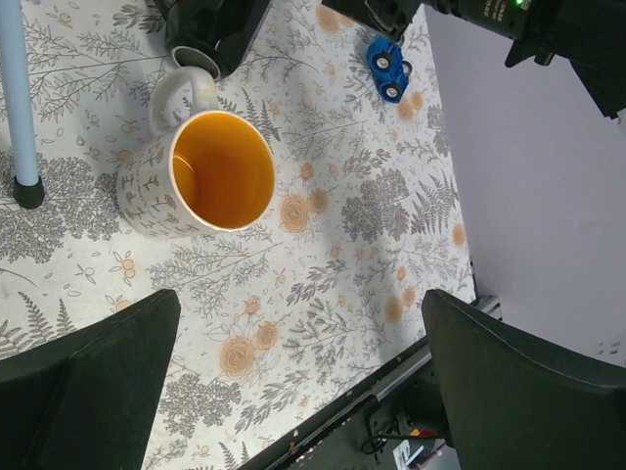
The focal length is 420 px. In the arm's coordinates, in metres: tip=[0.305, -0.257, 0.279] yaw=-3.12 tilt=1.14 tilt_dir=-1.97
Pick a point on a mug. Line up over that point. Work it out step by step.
Mug: at (196, 180)
Going straight down, the gripper lands at: (92, 285)
Error right in the picture ≈ 0.081 m
Error up in the picture ≈ 0.099 m
Picture right, in the arm's axes = (cos(yaw), sin(yaw)) = (cos(-3.12), sin(-3.12)) = (-1.000, -0.022)
Picture up, in the arm's axes = (-sin(yaw), cos(yaw)) = (0.022, -1.000)
Move = error right × picture right + error up × picture up = 0.081 × (-1.000, -0.022) + 0.099 × (0.022, -1.000) = (-0.079, -0.101) m
New position = tip + move = (0.305, -0.257) + (-0.079, -0.101) = (0.226, -0.358) m
Length of the move = √((-0.079)² + (-0.101)²) = 0.128 m
Lined up before the move (within 0.02 m)? 0.128 ≥ 0.02, so no
